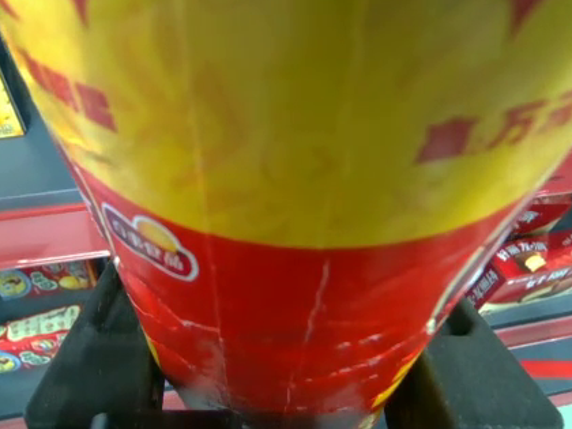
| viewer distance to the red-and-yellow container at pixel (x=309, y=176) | 40 millimeters |
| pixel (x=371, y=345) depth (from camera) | 63 millimeters |
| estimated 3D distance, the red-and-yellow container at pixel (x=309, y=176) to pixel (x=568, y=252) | 798 millimeters |
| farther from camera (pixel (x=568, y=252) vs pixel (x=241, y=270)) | pixel (x=568, y=252) |
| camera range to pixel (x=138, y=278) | 58 millimeters |
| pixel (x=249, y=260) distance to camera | 48 millimeters |
